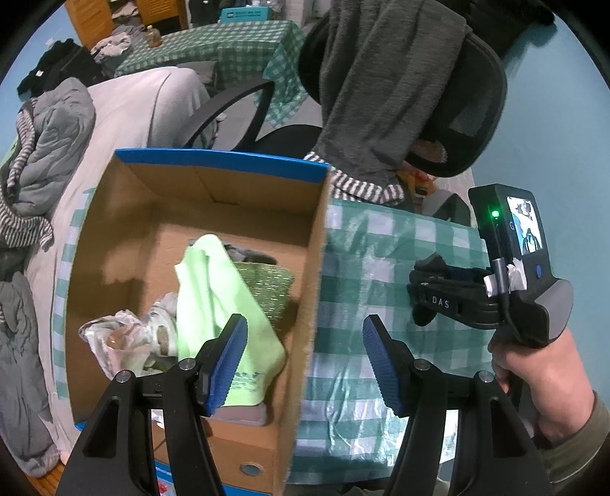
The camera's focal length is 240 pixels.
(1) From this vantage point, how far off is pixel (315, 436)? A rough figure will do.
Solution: Approximately 0.23 m.
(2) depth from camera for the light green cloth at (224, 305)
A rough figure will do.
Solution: Approximately 0.19 m.
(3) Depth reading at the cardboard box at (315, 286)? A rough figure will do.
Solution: Approximately 0.16 m.
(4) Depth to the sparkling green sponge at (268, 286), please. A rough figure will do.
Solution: Approximately 0.20 m.
